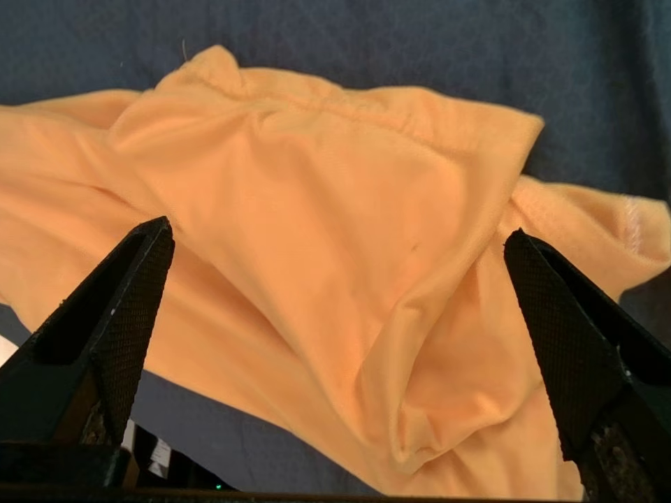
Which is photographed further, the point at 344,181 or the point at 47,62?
the point at 47,62

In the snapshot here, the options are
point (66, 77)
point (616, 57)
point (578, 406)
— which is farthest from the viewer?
point (66, 77)

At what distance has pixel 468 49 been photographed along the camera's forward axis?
7.01 inches

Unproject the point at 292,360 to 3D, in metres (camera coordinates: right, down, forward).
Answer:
(-0.019, 0.048, 0.199)

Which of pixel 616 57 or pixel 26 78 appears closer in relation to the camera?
pixel 616 57

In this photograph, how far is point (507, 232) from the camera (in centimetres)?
16.4

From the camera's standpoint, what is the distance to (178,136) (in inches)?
7.67

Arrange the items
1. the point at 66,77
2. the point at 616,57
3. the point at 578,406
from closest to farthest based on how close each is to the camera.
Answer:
1. the point at 578,406
2. the point at 616,57
3. the point at 66,77

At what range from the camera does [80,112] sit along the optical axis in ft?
0.777

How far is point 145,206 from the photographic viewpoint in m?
0.212

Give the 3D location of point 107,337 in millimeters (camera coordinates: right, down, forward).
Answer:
(-40, 15, 77)

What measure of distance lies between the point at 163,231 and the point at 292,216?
83 millimetres

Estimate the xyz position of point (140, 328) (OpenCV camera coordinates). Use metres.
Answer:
(-0.042, 0.017, 0.094)

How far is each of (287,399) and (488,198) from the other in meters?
0.121

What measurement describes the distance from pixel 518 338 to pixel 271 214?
105 mm

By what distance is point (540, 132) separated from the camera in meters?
0.172

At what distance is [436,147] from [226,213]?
89mm

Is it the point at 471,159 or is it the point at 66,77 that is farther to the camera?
the point at 66,77

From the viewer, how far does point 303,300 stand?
7.13 inches

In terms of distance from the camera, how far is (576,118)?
16.9 centimetres

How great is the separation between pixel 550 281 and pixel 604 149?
9.1 cm

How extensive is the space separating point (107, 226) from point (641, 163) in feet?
0.772

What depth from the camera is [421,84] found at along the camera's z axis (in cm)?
18.6
